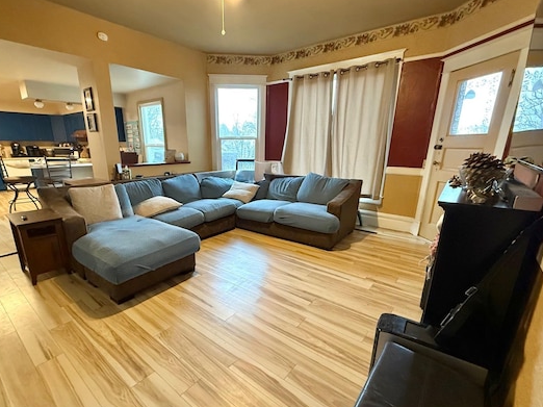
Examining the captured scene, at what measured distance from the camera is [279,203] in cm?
379

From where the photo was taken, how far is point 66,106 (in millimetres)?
6619

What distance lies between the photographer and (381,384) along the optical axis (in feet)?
2.82

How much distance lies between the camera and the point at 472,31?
3.06 m

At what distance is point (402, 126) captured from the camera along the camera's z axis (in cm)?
375

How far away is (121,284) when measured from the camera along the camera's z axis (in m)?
1.88

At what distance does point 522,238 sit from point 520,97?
2.85 ft

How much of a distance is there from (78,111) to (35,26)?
488cm

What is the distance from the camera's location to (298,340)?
1.66 meters

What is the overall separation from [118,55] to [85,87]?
0.60 metres

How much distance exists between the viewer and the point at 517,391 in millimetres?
982

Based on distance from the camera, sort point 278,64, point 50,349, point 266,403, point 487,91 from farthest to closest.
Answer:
point 278,64 > point 487,91 > point 50,349 > point 266,403

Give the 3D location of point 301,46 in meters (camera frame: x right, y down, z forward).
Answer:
(0.43, -2.39, 4.24)

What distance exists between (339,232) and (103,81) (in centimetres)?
351

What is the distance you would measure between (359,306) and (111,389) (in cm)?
173

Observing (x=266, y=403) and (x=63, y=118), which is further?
(x=63, y=118)

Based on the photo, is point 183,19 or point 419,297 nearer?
point 419,297

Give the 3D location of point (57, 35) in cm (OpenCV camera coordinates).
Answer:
(-235, -183, 281)

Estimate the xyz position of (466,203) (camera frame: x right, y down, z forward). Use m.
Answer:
(0.86, 0.01, 1.25)

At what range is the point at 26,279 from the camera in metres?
2.22

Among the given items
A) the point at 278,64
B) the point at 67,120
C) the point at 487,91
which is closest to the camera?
the point at 487,91

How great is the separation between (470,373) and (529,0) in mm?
3144

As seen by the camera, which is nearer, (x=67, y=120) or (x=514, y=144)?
(x=514, y=144)
